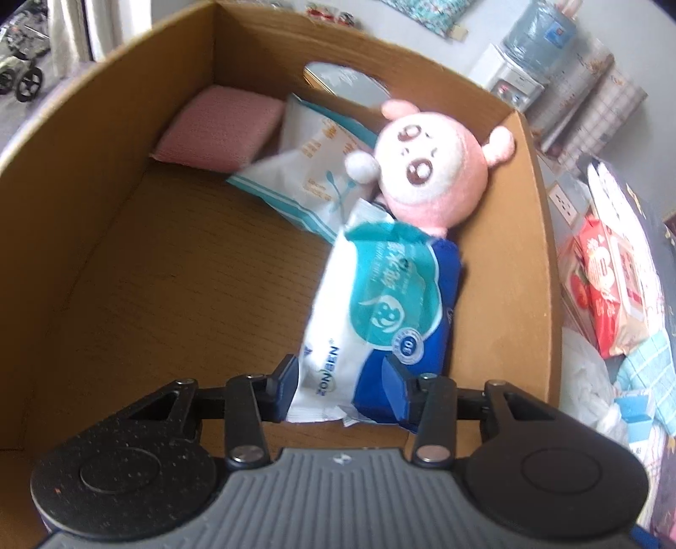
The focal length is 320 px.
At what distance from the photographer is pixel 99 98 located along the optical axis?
0.120m

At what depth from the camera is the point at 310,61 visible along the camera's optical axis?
0.213 m

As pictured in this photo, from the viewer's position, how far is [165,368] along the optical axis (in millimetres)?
165

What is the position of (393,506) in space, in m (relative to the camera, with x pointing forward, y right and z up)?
(0.047, 0.009, -0.039)

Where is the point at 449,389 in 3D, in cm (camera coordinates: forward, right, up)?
(8.9, 3.3, -3.1)

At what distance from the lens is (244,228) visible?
0.694ft

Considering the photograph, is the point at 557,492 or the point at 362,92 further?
the point at 362,92

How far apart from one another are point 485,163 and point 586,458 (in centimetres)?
21.9

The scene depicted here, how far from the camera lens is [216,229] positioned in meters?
0.205

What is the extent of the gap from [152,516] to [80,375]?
0.168m

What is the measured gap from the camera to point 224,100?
21.0 cm

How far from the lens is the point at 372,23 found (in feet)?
3.921

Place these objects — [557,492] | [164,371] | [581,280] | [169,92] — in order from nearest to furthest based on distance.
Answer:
1. [557,492]
2. [164,371]
3. [169,92]
4. [581,280]

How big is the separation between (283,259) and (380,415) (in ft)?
0.387

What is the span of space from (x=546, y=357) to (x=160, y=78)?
0.978 feet

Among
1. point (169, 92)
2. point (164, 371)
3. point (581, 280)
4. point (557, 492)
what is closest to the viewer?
point (557, 492)

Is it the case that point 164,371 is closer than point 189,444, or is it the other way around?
point 189,444

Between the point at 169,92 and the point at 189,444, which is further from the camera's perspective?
the point at 169,92

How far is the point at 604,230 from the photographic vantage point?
317 millimetres

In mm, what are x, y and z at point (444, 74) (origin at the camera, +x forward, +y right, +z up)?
(198, 80, 167)

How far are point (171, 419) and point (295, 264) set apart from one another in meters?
0.153

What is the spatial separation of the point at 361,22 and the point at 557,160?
4.449 ft

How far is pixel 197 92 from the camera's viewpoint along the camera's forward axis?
0.228m
